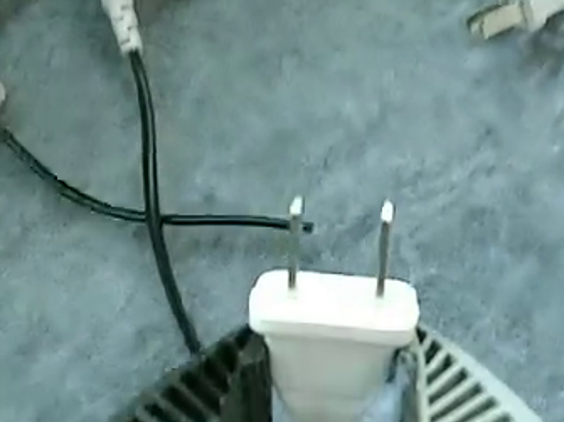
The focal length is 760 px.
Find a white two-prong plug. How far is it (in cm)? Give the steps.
Position in the image: (332, 327)
Opposite edges: (271, 360), (416, 324)
Span in the image = sqrt((416 - 271)^2 + (360 - 324)^2) = 149 px
True span ≈ 2.5 cm
Distance from the camera = focal length * true span / span in the image = 760 * 2.5 / 149 = 12.8 cm
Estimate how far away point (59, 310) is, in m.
0.257
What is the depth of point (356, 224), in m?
0.249
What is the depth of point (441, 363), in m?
0.119
